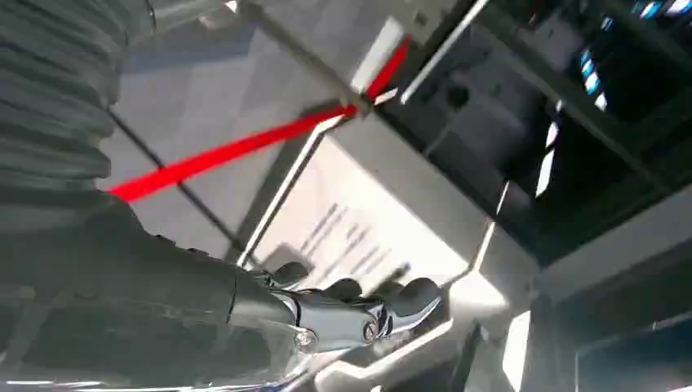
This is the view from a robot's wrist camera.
Depth estimate for the spot at 451,29, please.
97.1 centimetres
how far away is the spot at 449,18 from the spot at 451,29
3.6 centimetres
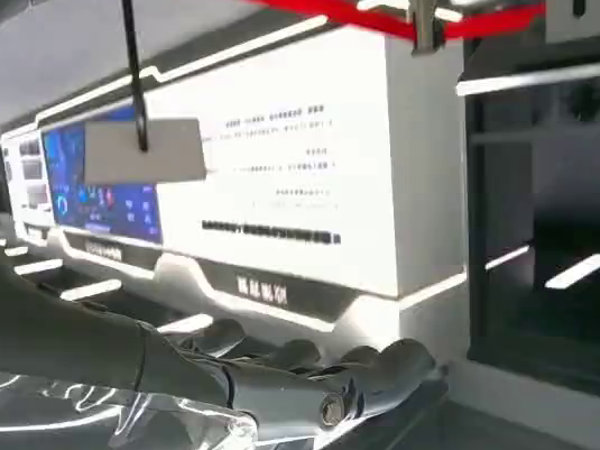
Depth estimate for the spot at 452,328, please.
334.8 centimetres
how far away is the spot at 437,248 from the spot at 452,328
58.6 centimetres
